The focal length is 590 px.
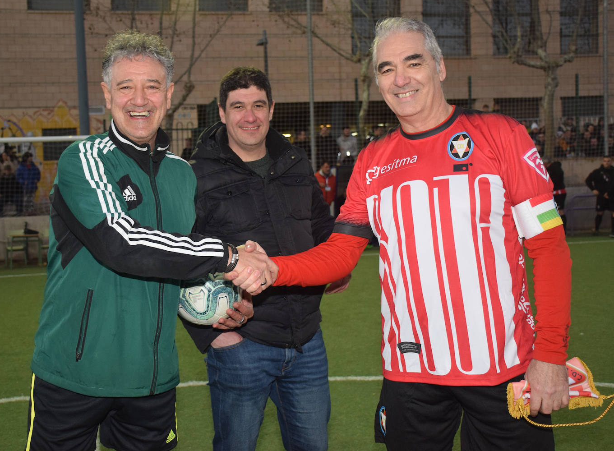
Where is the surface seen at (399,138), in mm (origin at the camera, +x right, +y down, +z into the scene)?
(418, -393, 2689)

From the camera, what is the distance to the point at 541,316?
229 centimetres

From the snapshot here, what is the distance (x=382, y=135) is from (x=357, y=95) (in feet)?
45.0

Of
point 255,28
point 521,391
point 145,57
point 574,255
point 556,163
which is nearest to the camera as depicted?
point 521,391

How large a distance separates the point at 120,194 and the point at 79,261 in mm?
332

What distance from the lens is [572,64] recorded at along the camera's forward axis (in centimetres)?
2332

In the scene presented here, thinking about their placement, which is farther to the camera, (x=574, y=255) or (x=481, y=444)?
(x=574, y=255)

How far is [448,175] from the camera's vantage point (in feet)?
8.04

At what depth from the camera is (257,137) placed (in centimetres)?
330

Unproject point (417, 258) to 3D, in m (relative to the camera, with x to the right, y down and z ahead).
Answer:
(0.46, 0.14, 2.47)

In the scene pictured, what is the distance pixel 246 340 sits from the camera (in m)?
3.12

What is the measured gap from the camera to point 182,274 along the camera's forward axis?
247 cm

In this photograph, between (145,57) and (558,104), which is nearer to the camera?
(145,57)

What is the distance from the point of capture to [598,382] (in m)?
5.16

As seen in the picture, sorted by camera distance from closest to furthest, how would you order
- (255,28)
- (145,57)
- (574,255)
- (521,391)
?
(521,391)
(145,57)
(574,255)
(255,28)

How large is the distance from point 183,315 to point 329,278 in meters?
0.79

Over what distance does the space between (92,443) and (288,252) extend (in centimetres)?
131

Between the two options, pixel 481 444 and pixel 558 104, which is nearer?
pixel 481 444

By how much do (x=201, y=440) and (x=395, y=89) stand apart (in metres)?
3.03

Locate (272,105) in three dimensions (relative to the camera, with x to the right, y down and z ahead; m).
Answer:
(-0.21, -0.71, 3.51)

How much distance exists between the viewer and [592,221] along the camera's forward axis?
14.9 metres

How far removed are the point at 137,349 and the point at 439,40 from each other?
2066cm

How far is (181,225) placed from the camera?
2812mm
